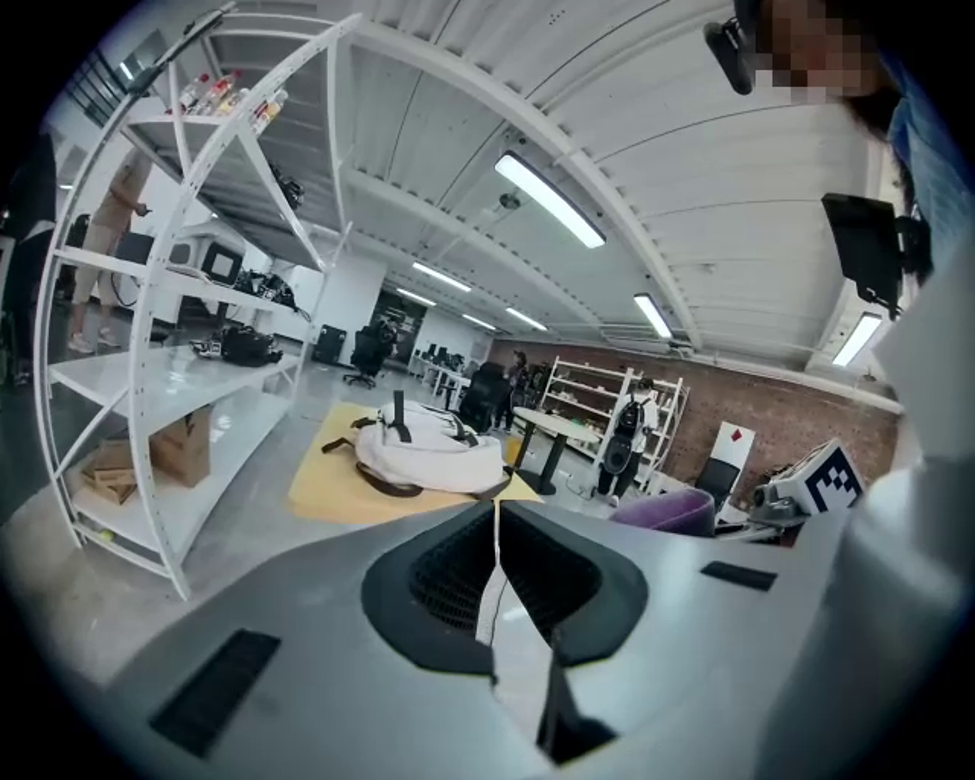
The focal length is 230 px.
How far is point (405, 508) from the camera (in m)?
0.422
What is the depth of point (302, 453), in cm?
148.1
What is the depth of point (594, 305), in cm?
401.8
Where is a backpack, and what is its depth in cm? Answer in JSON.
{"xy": [415, 445], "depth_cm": 49.2}
